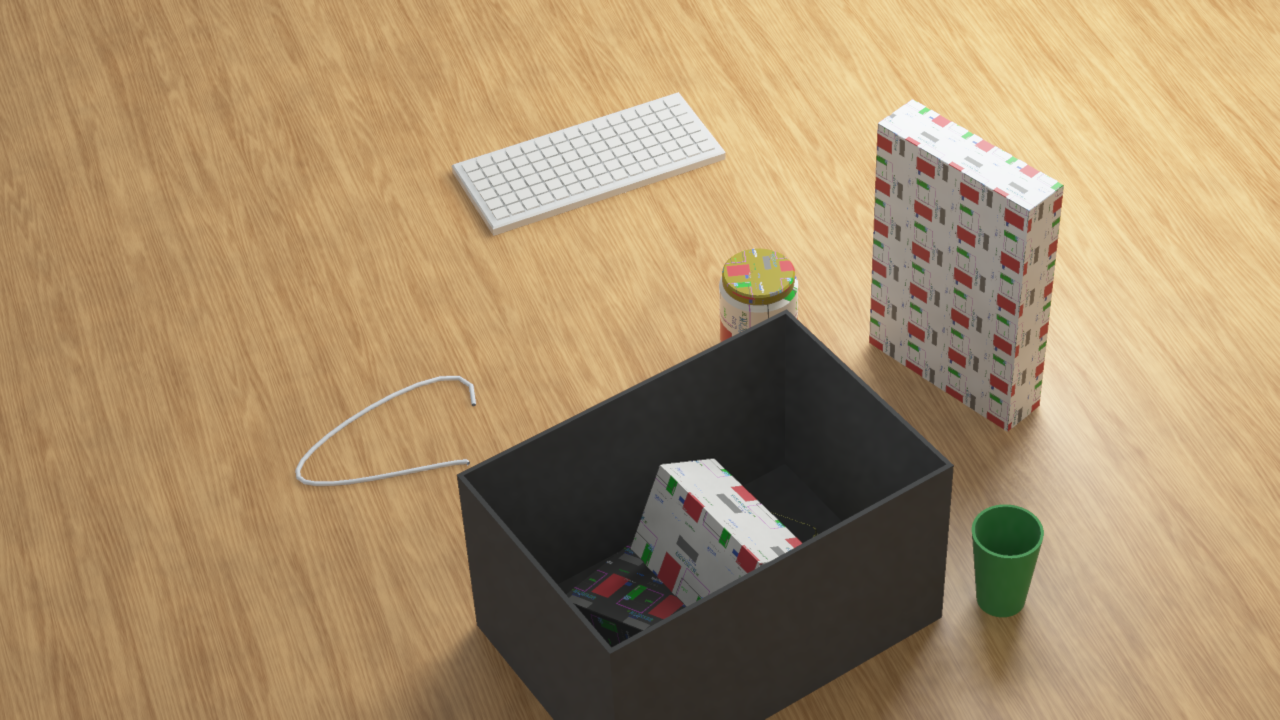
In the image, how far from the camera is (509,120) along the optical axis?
9.750ft

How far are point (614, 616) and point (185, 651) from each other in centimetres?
43.4

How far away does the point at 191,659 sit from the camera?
238.8 centimetres

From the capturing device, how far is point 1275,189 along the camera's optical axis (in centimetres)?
282.6

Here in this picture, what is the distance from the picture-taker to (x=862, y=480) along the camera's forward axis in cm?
240.0

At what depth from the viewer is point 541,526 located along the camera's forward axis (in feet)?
7.75

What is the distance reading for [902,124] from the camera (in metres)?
2.45

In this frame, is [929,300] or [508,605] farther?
[929,300]

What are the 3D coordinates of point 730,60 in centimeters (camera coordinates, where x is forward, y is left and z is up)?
(304.0, -11.4, 37.6)

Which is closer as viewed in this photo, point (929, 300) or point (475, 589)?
point (475, 589)

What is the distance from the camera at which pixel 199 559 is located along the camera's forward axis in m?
2.48

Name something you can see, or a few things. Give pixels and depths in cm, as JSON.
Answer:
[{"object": "cup", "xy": [1005, 557], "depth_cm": 230.9}]

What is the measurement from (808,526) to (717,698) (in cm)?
28.8

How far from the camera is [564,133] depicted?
9.594ft

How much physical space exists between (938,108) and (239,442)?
3.139 feet

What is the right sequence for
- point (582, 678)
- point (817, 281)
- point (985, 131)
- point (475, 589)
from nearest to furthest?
point (582, 678) → point (475, 589) → point (817, 281) → point (985, 131)

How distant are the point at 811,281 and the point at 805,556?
62.4cm

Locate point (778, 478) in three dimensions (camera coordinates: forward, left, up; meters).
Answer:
(2.526, -0.144, -0.124)
